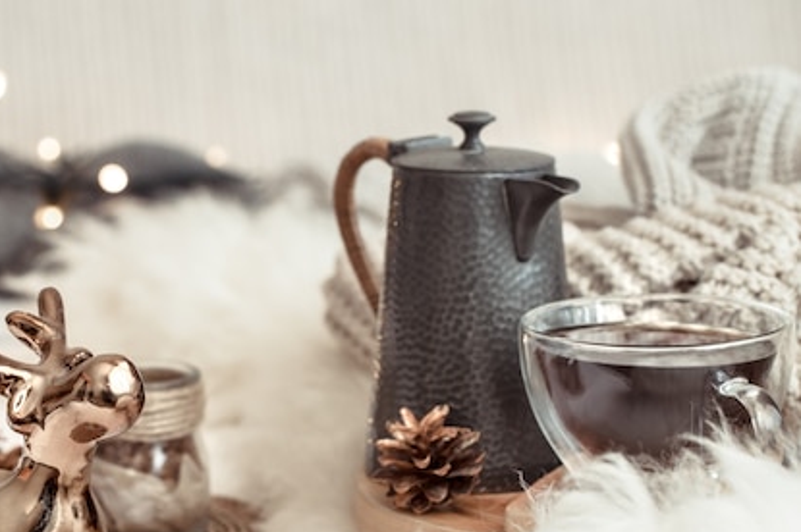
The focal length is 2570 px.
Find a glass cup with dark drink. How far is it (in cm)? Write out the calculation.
Position in the image: (653, 372)
Opposite edges: (525, 380), (790, 365)
Apparent span = √((790 - 525)² + (380 - 365)²) = 265 px
True span ≈ 10.9 cm
Distance from the camera = focal length · true span / apparent span = 2570 · 10.9 / 265 = 105.7 cm
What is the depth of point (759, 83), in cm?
137.8
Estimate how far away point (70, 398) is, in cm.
100.4
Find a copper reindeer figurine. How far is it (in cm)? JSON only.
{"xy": [4, 519], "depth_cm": 101.0}
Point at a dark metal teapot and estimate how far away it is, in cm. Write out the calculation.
Position in the image: (462, 286)
Opposite edges: (454, 116), (477, 490)
Apparent span = √((477 - 454)² + (490 - 116)²) = 375 px
True span ≈ 17.0 cm
Distance from the camera = focal length · true span / apparent span = 2570 · 17.0 / 375 = 116.5 cm
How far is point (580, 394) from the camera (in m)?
1.064
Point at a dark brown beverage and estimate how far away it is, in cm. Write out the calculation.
Position in the image: (649, 384)
Opposite edges: (549, 398), (771, 369)
Apparent span = √((771 - 549)² + (398 - 369)²) = 224 px
True span ≈ 9.2 cm
Distance from the camera = focal length · true span / apparent span = 2570 · 9.2 / 224 = 105.6 cm
